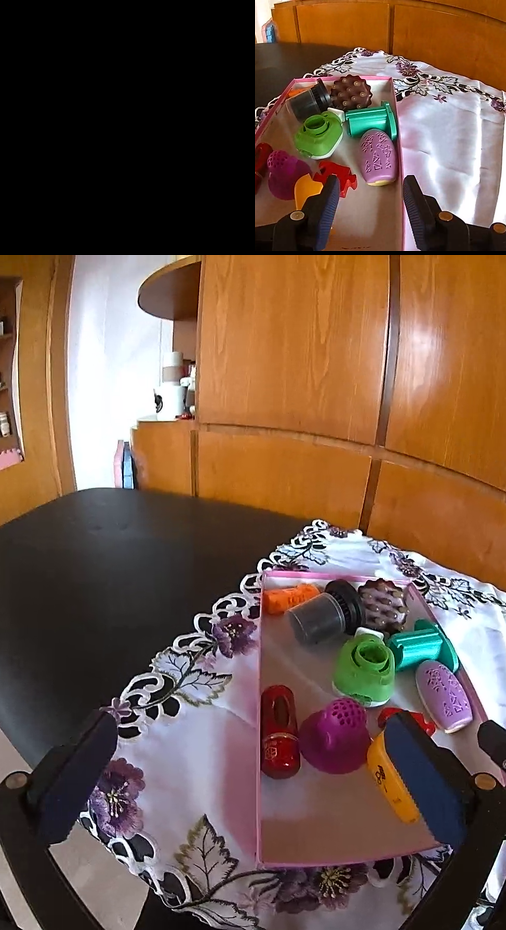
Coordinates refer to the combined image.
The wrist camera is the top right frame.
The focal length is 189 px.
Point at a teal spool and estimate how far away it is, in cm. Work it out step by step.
Position in the image: (373, 122)
Opposite edges: (348, 132), (395, 119)
Size in the image = √((395 − 348)² + (132 − 119)²) = 49 px
True size ≈ 6.3 cm
Depth = focal length × true size ÷ size in the image = 189 × 6.3 ÷ 49 = 24.3 cm
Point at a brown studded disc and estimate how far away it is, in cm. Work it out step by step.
Position in the image: (352, 93)
Opposite edges: (330, 93), (371, 92)
Size in the image = √((371 − 330)² + (93 − 92)²) = 41 px
True size ≈ 6.0 cm
Depth = focal length × true size ÷ size in the image = 189 × 6.0 ÷ 41 = 27.7 cm
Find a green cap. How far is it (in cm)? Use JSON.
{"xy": [317, 136], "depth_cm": 20.8}
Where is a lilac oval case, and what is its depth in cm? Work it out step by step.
Position in the image: (378, 158)
Opposite edges: (360, 158), (396, 156)
Size in the image = √((396 − 360)² + (158 − 156)²) = 36 px
True size ≈ 3.9 cm
Depth = focal length × true size ÷ size in the image = 189 × 3.9 ÷ 36 = 20.5 cm
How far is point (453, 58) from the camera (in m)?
0.442
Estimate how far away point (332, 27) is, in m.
0.552
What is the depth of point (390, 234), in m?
0.160
